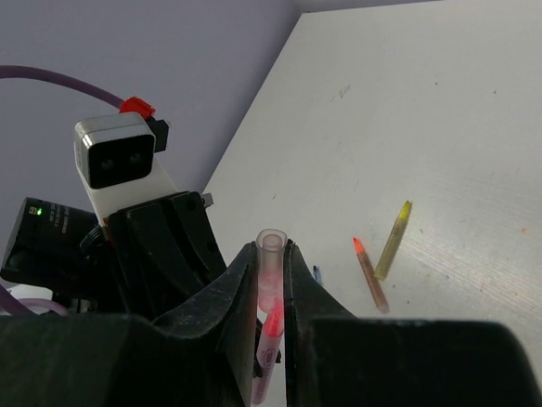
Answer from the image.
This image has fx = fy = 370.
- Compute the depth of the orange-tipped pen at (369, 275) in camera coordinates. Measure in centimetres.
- The depth is 46.0 cm.
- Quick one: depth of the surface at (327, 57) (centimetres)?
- About 69.5 cm from the camera.
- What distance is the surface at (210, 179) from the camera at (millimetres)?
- Somewhere near 816 mm.
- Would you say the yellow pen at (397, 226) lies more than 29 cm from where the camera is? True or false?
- true
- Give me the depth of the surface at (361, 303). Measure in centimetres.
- Maybe 46.1 cm.
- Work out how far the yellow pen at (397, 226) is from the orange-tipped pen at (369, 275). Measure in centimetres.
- Around 7.2 cm.
